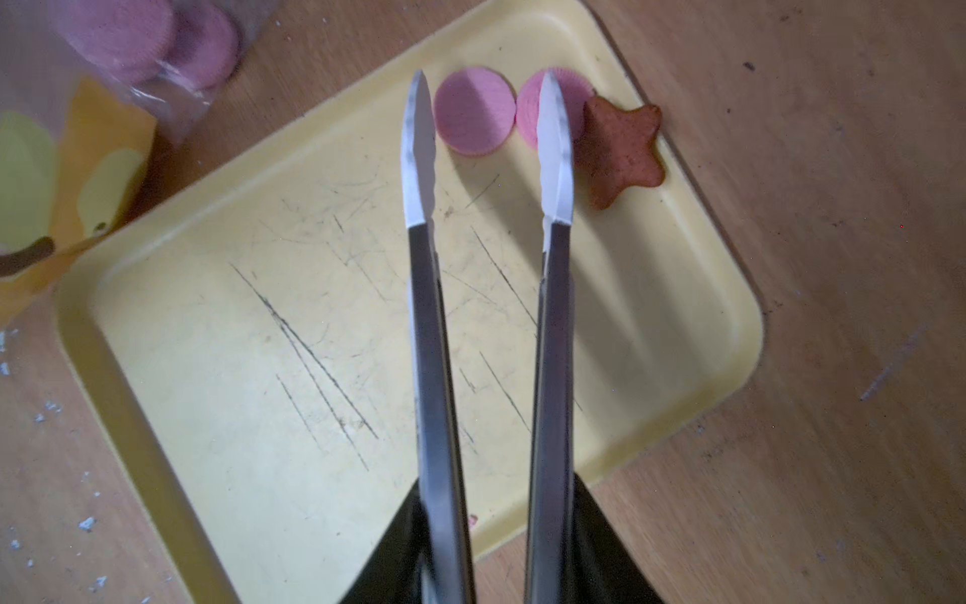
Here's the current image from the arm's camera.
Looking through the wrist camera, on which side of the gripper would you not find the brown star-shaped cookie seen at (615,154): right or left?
left
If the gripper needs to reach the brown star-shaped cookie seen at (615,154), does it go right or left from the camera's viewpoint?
right
